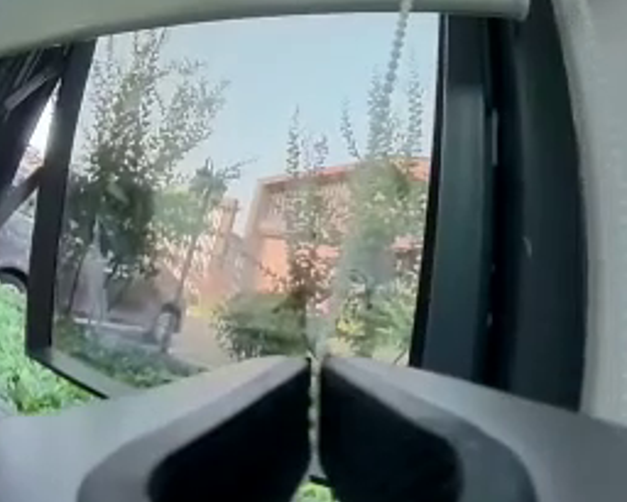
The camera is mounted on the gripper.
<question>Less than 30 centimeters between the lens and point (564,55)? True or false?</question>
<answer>true</answer>
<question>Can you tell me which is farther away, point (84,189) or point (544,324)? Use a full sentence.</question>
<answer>Between point (544,324) and point (84,189), the one that lies farther from the camera is point (84,189).</answer>
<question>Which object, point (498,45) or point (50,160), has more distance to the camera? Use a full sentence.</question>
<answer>Looking at point (498,45) and point (50,160), the one further back is point (50,160).</answer>
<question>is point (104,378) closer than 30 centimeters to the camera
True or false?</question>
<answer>false</answer>
